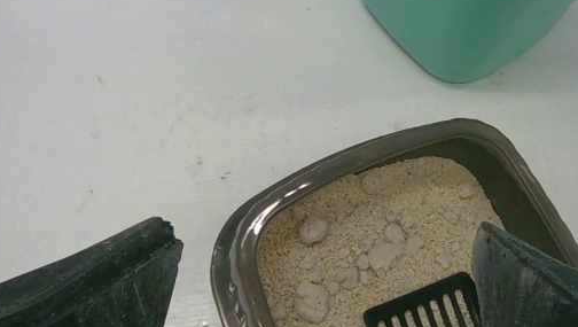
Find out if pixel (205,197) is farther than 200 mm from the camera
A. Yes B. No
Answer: A.
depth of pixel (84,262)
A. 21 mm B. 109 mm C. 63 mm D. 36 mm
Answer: B.
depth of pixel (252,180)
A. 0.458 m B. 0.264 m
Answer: A.
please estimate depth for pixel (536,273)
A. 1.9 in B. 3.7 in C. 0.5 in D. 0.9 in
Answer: B.
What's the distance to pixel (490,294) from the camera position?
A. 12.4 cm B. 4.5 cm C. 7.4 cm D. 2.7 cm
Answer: A.
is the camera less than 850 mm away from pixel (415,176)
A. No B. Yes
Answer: B.
